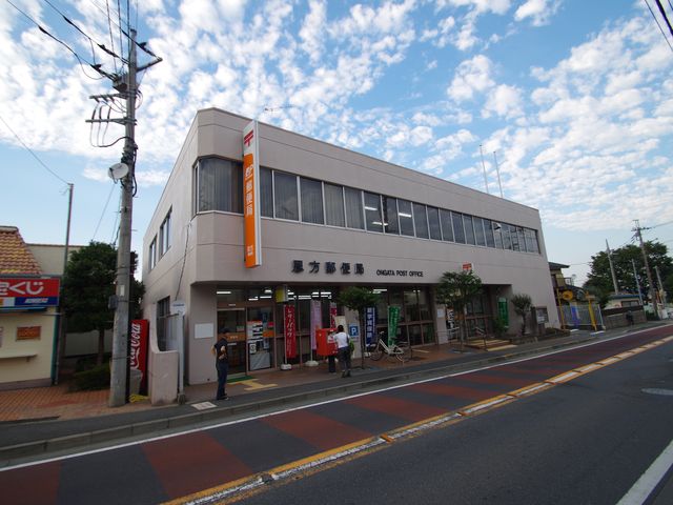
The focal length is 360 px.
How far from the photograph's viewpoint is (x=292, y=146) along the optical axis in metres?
14.2

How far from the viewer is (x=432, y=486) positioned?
4070mm

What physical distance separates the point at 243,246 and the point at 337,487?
8.95 m

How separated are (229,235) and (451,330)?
13.9 metres

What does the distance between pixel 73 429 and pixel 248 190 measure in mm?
7652

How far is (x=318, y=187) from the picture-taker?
582 inches

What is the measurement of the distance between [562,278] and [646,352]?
62.5 feet

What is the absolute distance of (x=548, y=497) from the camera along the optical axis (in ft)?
12.3

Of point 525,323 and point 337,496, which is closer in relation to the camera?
point 337,496

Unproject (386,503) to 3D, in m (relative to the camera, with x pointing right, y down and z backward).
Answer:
(0.53, 2.65, -3.78)

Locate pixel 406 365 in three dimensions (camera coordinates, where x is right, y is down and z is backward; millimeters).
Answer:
(2590, 4187, -13242)

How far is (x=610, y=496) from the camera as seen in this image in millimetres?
3736

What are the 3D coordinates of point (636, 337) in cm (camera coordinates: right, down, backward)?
(1779, 502, -2119)

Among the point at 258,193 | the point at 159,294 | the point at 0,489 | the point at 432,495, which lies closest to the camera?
the point at 432,495

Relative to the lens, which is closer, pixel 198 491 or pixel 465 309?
pixel 198 491

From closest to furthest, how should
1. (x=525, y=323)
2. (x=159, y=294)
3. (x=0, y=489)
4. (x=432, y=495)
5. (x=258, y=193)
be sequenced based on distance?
(x=432, y=495)
(x=0, y=489)
(x=258, y=193)
(x=159, y=294)
(x=525, y=323)

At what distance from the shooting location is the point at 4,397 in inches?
409

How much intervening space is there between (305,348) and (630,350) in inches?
535

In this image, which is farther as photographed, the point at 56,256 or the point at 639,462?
the point at 56,256

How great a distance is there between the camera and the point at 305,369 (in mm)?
13148

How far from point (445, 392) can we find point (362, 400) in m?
2.10

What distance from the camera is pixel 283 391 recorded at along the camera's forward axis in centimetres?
948

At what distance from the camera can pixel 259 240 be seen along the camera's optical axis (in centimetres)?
1115
